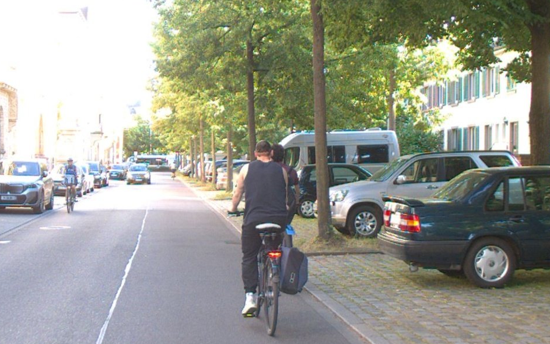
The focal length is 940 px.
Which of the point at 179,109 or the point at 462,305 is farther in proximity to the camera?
the point at 179,109

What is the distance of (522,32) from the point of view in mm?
22807

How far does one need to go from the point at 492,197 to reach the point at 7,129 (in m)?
36.7

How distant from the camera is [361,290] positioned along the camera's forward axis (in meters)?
11.5

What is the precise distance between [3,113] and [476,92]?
24233 mm

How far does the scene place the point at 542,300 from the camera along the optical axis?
35.1 feet

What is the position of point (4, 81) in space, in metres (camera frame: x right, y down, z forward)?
(-12.28, -3.90, 41.95)

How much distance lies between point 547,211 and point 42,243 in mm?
10458

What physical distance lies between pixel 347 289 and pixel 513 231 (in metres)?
2.12

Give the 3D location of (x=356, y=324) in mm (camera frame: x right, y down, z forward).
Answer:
(802, 1441, 9454)

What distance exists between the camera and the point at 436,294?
1134 cm

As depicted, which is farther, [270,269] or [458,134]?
[458,134]

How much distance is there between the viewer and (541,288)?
38.4 feet

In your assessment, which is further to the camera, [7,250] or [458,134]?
[458,134]

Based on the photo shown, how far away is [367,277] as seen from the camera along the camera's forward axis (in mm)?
13069

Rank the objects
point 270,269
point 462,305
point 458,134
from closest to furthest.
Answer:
point 270,269 < point 462,305 < point 458,134

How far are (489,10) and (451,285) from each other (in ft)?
40.2

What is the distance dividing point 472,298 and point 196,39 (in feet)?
59.4

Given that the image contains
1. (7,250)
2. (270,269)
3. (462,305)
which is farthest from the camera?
(7,250)

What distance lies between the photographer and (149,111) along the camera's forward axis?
213ft

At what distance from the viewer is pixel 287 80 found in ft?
95.4

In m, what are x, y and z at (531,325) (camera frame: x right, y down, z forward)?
(2.43, 1.39, 9.22)

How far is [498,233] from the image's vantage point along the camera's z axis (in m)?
11.8
